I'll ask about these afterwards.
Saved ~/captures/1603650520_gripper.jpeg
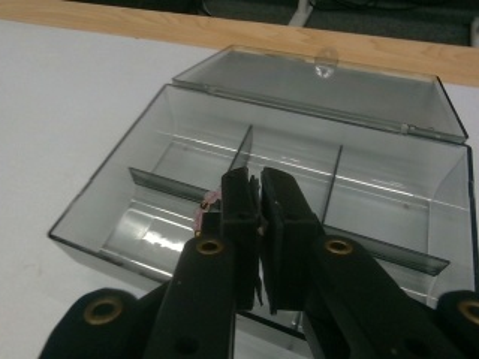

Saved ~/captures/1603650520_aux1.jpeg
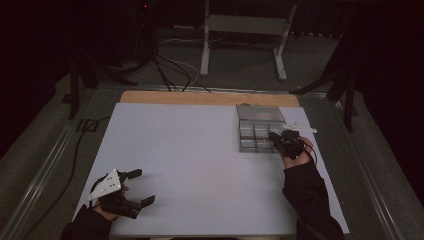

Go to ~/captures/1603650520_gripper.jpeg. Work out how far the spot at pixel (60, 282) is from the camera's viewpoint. 0.183 meters
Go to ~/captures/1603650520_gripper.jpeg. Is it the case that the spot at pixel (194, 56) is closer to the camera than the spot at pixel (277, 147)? No
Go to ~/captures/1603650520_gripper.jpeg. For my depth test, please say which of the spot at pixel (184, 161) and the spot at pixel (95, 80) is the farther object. The spot at pixel (95, 80)
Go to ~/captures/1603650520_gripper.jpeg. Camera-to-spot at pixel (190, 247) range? 0.070 meters
